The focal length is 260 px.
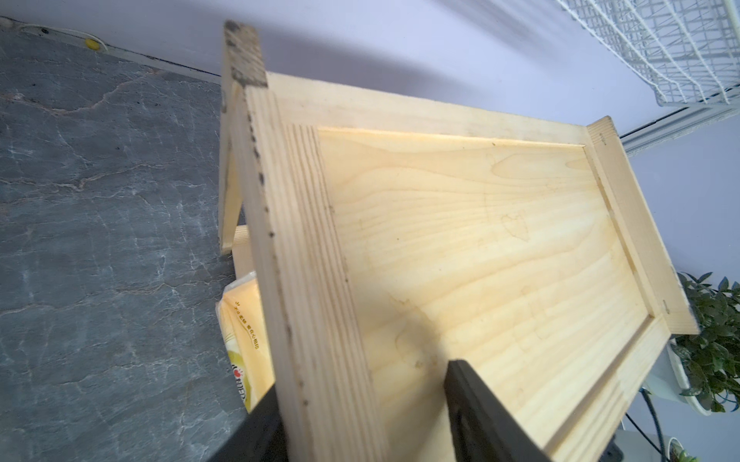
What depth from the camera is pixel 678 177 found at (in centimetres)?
55.0

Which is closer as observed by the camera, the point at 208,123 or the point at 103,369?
the point at 103,369

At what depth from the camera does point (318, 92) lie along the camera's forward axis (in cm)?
9.4

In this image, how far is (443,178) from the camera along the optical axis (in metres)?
0.119

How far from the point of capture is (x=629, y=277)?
0.660 feet

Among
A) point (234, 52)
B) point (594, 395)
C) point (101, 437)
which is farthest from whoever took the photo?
point (101, 437)

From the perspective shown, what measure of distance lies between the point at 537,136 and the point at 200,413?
0.333 meters

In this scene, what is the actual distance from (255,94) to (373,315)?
0.234 ft

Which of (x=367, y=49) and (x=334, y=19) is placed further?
(x=367, y=49)

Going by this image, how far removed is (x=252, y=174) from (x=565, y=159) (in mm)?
221

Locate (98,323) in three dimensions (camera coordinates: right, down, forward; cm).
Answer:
(-21.6, 7.1, 20.3)

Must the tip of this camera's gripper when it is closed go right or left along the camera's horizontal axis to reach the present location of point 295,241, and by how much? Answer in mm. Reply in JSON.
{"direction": "left", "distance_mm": 20}

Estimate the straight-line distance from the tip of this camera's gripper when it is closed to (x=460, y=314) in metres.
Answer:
0.040

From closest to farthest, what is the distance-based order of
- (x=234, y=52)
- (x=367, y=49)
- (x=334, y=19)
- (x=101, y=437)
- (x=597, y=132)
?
(x=234, y=52)
(x=101, y=437)
(x=597, y=132)
(x=334, y=19)
(x=367, y=49)

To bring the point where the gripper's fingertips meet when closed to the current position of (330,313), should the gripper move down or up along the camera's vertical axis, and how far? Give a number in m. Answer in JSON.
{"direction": "up", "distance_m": 0.030}

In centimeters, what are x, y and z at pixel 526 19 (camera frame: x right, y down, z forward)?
(18.5, -23.5, 31.2)

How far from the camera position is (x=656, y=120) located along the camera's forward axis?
0.563 meters

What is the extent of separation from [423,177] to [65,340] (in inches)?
11.10

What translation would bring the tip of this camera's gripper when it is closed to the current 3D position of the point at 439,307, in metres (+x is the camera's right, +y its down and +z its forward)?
(0.025, -0.023, 0.002)

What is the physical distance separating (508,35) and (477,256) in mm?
341

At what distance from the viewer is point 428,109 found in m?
0.126

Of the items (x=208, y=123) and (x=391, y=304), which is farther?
(x=208, y=123)

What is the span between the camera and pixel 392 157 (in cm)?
10.7

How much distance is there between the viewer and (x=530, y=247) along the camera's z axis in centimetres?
14.0

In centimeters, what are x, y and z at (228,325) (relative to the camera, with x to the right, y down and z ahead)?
(-10.9, 6.9, 19.6)

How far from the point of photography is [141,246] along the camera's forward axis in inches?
8.98

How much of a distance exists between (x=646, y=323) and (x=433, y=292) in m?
0.208
